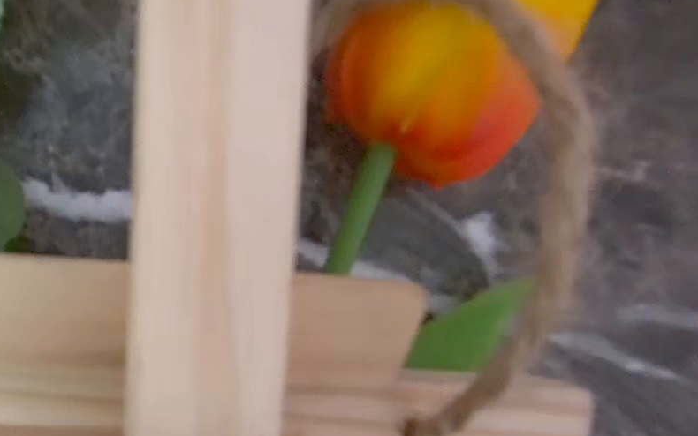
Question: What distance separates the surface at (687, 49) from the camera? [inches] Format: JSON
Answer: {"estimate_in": 5.6}

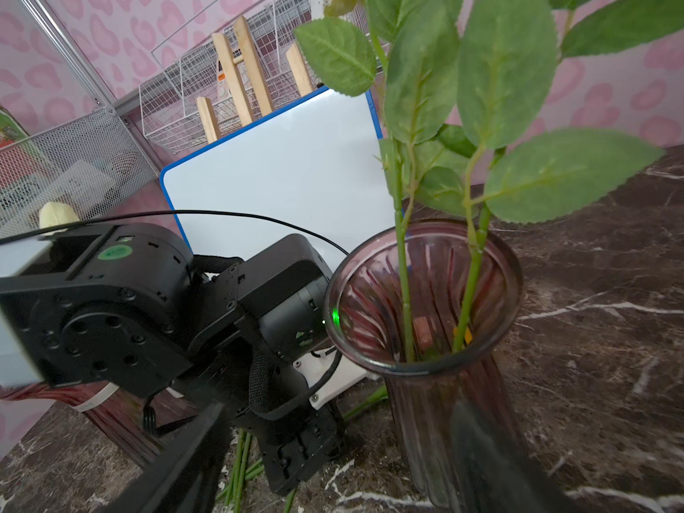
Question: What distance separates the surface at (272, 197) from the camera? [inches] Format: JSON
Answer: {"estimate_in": 14.2}

